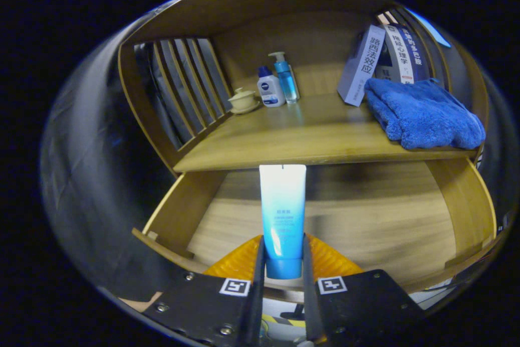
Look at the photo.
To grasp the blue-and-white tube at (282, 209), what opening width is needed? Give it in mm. 32 mm
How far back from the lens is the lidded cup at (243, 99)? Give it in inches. 14.9 in
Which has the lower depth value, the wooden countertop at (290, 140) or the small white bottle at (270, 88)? the wooden countertop
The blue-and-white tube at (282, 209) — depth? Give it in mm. 123 mm
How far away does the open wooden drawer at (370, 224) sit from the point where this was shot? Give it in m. 0.207 m
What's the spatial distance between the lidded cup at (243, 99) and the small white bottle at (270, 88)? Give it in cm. 8.0 cm
